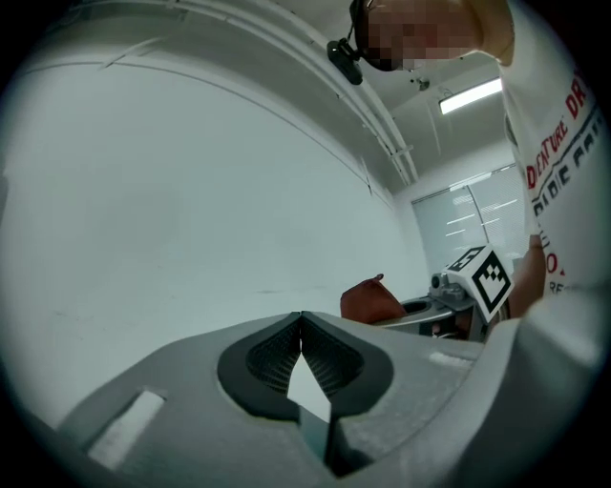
Depth check: which is nearer the camera, pixel (410, 266) or the cloth located at (371, 301)? Answer: cloth located at (371, 301)
How much more depth does pixel (414, 162) have than pixel (388, 143), in m? Answer: 0.77
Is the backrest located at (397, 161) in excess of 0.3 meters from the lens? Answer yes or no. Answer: Not found.
